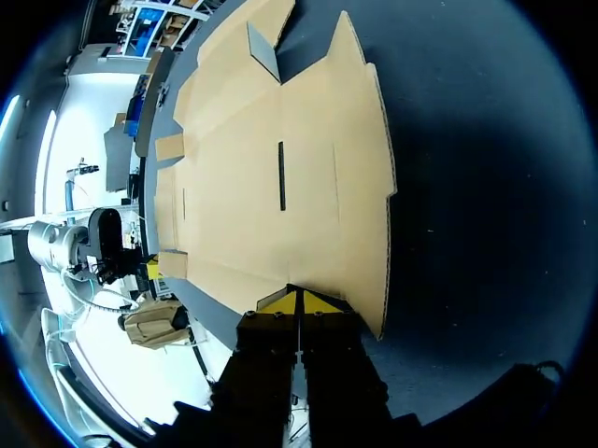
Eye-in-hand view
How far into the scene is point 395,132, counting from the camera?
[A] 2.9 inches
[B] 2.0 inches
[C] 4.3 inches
A
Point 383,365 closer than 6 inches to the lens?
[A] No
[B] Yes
B
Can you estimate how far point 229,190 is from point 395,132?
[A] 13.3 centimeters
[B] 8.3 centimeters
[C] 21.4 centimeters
A
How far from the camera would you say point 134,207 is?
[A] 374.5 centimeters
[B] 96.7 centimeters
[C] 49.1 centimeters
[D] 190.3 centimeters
B
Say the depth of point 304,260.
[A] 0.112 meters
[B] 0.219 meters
A
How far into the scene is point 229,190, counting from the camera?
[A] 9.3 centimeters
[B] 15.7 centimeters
B
